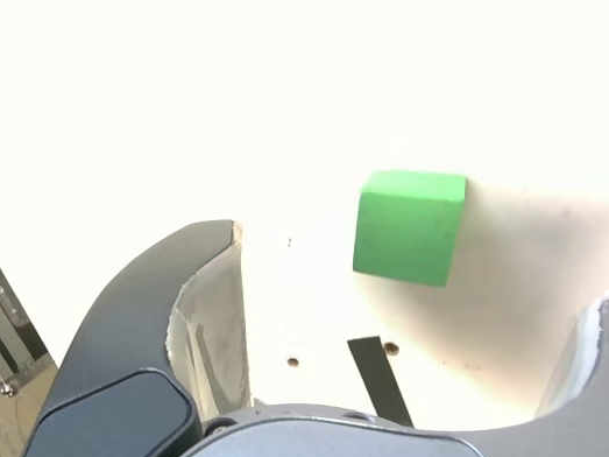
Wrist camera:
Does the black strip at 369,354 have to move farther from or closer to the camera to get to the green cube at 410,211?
Closer.
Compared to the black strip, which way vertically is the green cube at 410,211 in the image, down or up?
Up.
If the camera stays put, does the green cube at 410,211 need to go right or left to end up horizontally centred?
Left.
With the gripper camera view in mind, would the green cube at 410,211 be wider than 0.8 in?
Yes.
